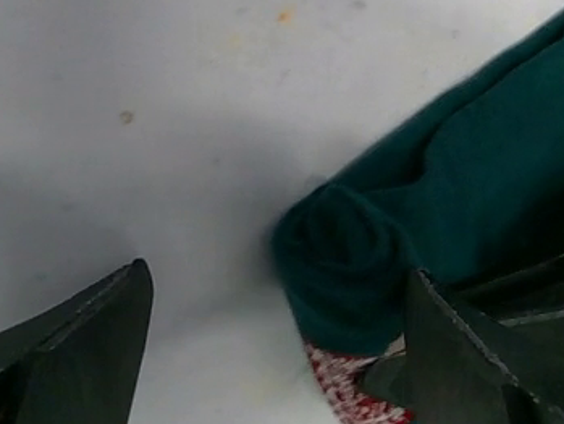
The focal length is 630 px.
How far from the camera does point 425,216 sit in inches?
7.22

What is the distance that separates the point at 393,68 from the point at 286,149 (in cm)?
3.8

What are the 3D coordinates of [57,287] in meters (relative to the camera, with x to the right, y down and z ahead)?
(-0.051, 0.017, 0.144)

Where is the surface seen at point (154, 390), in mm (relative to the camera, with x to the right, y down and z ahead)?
(-34, 48, 171)

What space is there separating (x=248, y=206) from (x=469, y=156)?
7.4 cm

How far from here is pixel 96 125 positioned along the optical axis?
134mm

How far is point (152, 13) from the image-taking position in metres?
0.131

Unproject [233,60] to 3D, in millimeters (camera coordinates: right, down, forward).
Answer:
(-11, -35, 145)

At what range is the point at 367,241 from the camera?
0.160 m

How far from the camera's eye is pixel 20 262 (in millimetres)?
137

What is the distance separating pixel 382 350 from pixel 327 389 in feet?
0.080

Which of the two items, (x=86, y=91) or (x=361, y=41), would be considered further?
(x=361, y=41)

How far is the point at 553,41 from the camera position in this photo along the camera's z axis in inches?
7.93

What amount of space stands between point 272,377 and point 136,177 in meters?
0.082

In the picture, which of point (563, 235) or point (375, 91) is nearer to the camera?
point (375, 91)

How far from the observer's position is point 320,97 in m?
0.162

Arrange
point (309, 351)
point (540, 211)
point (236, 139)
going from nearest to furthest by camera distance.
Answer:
point (236, 139)
point (309, 351)
point (540, 211)

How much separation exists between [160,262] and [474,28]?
0.111 metres

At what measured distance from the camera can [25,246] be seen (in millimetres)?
136

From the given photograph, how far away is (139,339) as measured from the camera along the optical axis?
0.475 feet

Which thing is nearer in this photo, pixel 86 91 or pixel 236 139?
pixel 86 91

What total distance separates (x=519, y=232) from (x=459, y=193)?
4.0cm

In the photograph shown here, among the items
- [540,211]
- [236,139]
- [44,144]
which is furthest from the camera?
[540,211]
